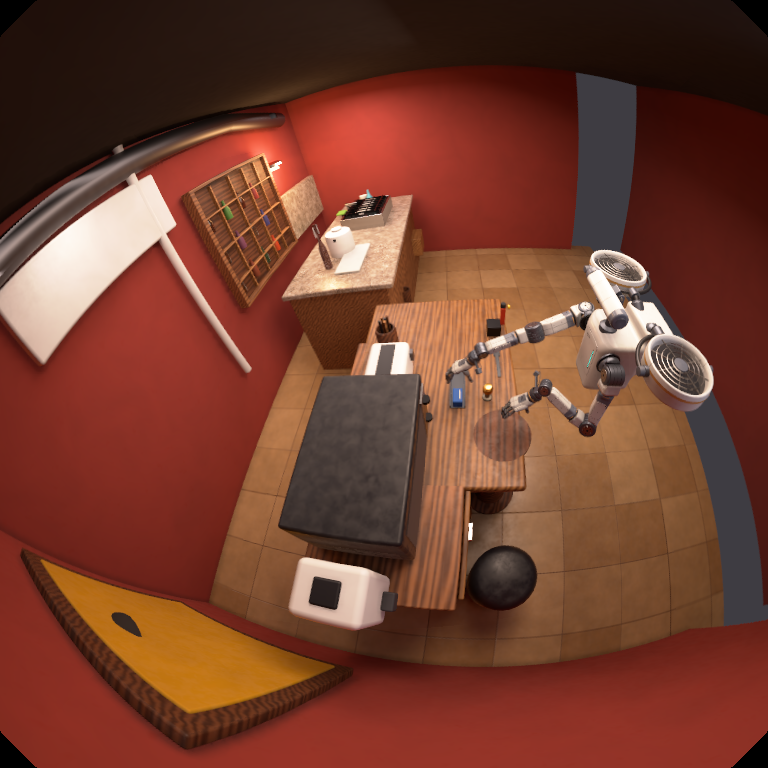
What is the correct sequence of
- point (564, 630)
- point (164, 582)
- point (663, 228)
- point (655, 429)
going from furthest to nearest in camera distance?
point (663, 228)
point (655, 429)
point (164, 582)
point (564, 630)

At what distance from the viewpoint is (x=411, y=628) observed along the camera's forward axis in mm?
1588

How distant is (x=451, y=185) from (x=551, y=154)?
4.860 feet

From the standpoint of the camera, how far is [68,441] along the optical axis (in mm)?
1036

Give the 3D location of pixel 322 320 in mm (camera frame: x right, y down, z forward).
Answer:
(-547, -565, 2701)

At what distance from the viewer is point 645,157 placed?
2280mm

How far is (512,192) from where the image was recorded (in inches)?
136.46

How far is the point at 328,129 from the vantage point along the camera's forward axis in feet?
10.214

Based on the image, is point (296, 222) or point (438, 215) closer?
point (296, 222)

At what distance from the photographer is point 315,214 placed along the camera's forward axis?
3.814 m

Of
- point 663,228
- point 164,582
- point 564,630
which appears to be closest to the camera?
point 564,630

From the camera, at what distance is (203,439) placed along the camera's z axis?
6.971ft

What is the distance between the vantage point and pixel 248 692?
51.7 centimetres

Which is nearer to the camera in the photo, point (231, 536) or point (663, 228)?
point (231, 536)

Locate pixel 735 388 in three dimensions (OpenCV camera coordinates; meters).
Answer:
(3.335, 0.043, 1.589)

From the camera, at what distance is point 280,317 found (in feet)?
10.655

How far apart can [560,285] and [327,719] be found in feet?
14.345

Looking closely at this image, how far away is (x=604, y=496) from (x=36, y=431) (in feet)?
11.708

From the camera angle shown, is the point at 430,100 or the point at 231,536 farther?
the point at 430,100

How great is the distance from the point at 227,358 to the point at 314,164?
307.8 cm

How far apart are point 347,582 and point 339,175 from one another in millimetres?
4548

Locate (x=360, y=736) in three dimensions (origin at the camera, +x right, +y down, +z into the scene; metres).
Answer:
(-0.065, 0.976, 0.459)

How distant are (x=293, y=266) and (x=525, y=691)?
4229mm
